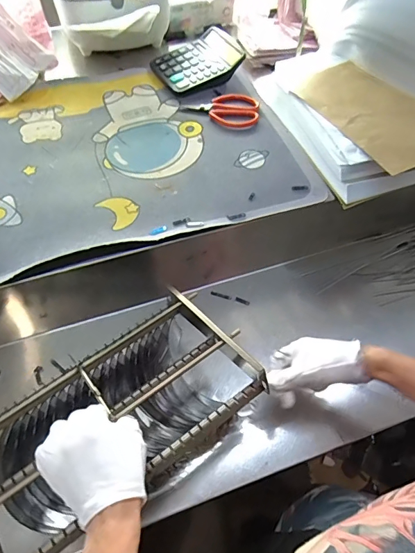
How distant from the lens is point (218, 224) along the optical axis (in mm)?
562

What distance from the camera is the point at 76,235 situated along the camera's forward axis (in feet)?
1.784

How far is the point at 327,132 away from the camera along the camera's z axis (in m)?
0.607

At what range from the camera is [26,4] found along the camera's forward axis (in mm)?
668

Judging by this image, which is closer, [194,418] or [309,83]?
[194,418]

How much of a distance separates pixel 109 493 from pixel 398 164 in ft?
1.785

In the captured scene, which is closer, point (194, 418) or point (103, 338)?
point (194, 418)

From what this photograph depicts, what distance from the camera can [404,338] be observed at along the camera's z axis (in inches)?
26.40

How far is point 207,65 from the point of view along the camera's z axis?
0.722 metres

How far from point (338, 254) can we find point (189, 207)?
299 millimetres

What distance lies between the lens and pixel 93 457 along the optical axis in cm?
35.7

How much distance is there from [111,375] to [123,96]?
0.462 m

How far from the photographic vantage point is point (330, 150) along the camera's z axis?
598mm

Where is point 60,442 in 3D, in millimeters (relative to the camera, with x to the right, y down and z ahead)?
(-137, 154, 380)

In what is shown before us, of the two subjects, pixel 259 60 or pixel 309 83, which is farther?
pixel 259 60

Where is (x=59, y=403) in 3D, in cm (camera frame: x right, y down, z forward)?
(-19.5, 16.7, 53.9)

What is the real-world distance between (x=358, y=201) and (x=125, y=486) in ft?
1.579

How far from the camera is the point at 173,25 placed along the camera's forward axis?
811mm

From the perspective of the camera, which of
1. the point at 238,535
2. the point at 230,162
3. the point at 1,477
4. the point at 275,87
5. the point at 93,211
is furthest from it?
the point at 238,535

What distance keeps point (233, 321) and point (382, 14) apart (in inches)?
21.78

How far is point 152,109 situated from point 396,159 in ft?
1.282

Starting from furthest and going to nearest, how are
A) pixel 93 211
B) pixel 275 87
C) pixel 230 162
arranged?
pixel 275 87, pixel 230 162, pixel 93 211

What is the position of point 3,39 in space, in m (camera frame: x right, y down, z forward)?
(-0.324, -0.376, 0.669)
